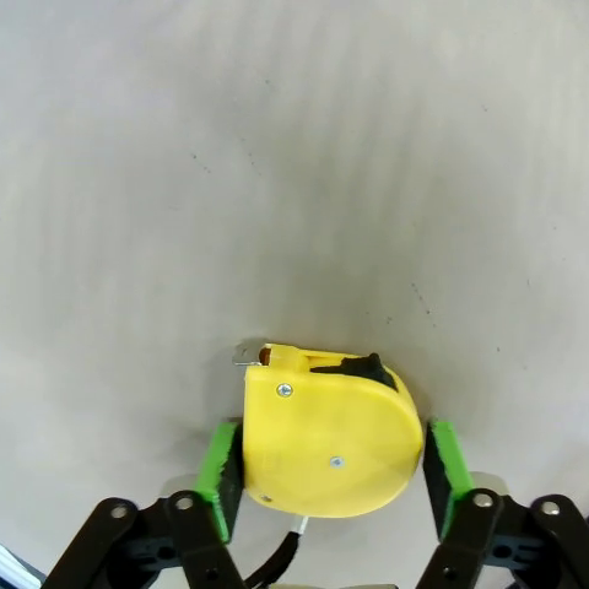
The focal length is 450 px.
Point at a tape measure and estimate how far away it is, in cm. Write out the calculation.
Position in the image: (330, 446)
Opposite edges: (243, 424), (422, 446)
Apparent size = √((422 − 243)² + (446 − 424)²) = 180 px
Real size ≈ 5.2 cm
Depth = focal length × real size / apparent size = 450 × 5.2 / 180 = 13.0 cm
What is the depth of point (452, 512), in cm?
9.8
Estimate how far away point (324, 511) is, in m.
0.132
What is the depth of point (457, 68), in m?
0.112
